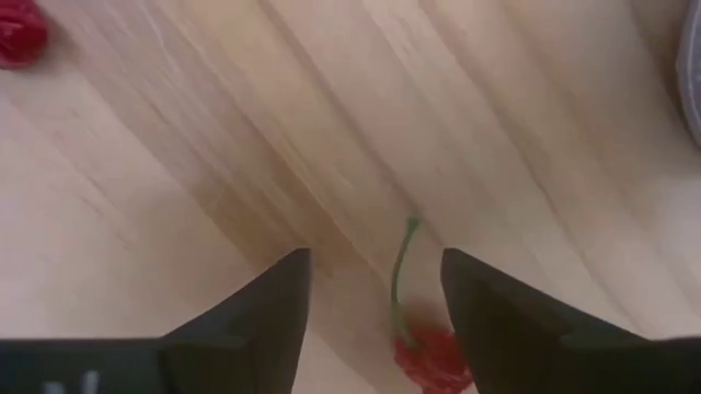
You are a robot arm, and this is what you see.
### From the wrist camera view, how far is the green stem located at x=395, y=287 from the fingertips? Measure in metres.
0.013 m

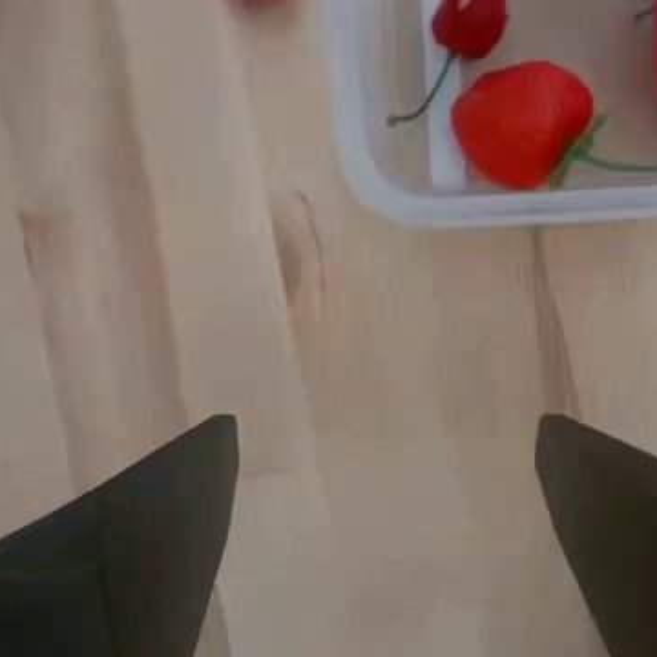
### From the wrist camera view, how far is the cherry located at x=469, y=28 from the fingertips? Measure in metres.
0.146 m

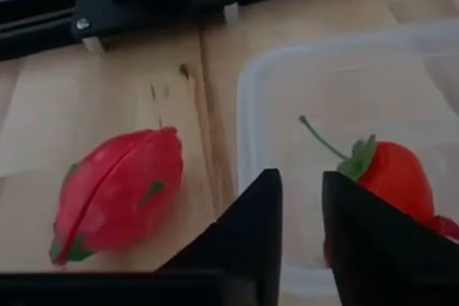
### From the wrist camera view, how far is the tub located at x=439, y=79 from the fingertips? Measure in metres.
0.163 m

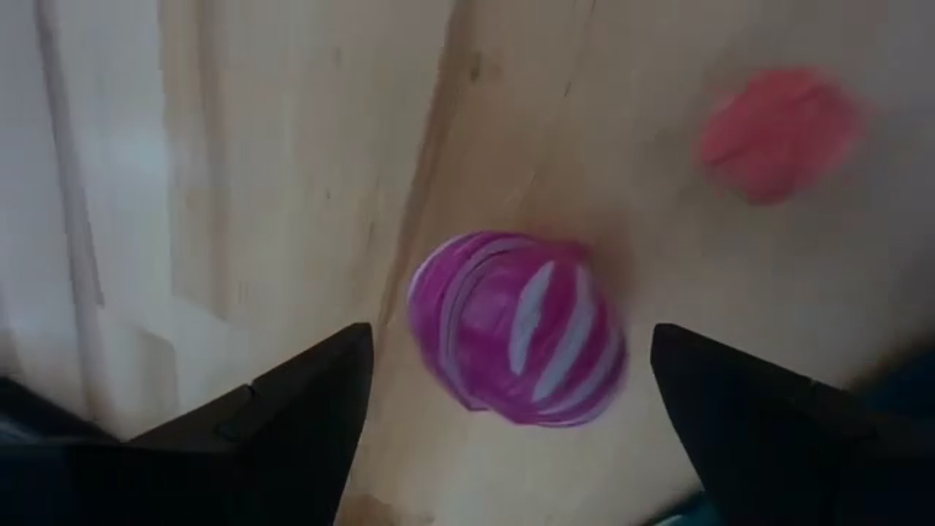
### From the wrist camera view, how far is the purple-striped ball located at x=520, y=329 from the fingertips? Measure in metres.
0.007 m

